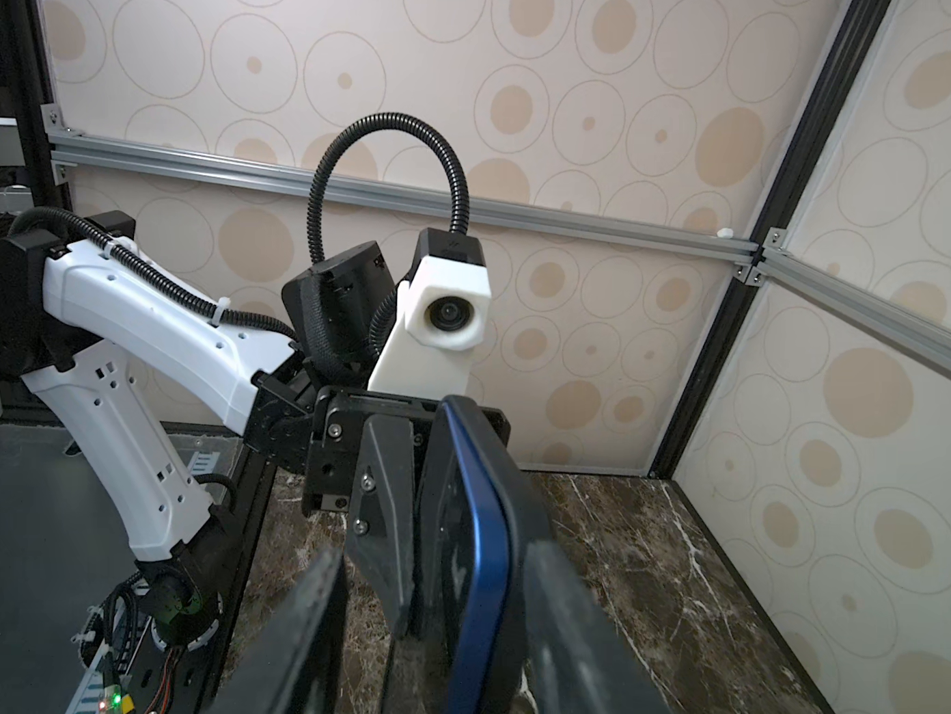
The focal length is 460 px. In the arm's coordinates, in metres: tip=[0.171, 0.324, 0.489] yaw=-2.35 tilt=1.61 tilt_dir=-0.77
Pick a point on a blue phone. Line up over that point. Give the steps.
Blue phone: pixel (483, 539)
Going straight down, the gripper lands: below the image
Gap right in the image ≈ 0.010 m
Gap up in the image ≈ 0.006 m
Image right, in the arm's axes = (cos(yaw), sin(yaw)) = (cos(-2.35), sin(-2.35)) = (-0.703, -0.711)
Image up, in the arm's axes = (-sin(yaw), cos(yaw)) = (0.711, -0.703)
Move = gap right * image right + gap up * image up = 0.010 * (-0.703, -0.711) + 0.006 * (0.711, -0.703) = (-0.003, -0.011) m
Goal = tip + move = (0.171, 0.324) + (-0.003, -0.011) = (0.168, 0.313) m
Length of the move = sqrt((-0.003)^2 + (-0.011)^2) = 0.011 m
Lined up before the move (within 0.02 m)? 0.011 < 0.02, so yes
